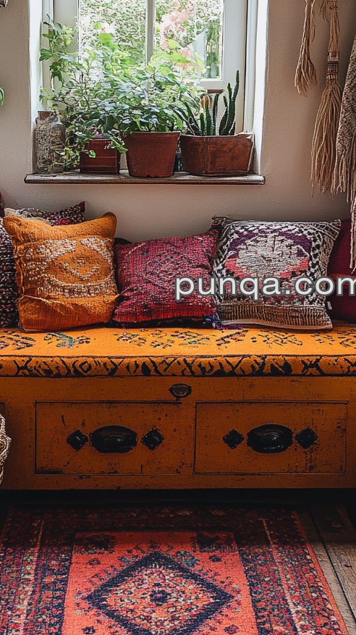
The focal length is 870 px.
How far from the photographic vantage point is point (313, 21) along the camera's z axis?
10.1 feet

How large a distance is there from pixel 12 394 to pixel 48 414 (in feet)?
0.41

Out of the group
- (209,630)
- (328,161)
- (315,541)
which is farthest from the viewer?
(328,161)

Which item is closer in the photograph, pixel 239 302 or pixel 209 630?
pixel 209 630

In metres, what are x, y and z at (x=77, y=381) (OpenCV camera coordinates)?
(-0.31, 0.19, 2.69)

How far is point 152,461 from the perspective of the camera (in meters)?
2.77

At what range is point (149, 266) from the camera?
3034mm

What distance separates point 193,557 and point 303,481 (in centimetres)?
48

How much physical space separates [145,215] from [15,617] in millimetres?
1552

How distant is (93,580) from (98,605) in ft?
0.36

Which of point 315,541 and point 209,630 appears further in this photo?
point 315,541

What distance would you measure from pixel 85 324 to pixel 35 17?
3.93 ft

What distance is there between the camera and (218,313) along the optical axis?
9.95ft

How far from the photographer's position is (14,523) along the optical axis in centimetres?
270

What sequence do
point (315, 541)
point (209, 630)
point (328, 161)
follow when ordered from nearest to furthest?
point (209, 630) < point (315, 541) < point (328, 161)

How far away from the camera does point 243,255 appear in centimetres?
306

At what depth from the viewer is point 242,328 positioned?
2.97m

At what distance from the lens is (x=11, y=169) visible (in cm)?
321

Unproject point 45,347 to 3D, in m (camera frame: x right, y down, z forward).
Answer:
(-0.42, 0.09, 2.75)

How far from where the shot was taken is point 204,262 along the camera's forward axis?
3054 mm

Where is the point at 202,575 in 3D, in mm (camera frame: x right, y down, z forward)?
(65, 698, 2447)

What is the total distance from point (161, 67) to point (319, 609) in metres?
2.01

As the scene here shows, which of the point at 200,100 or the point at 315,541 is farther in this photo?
the point at 200,100
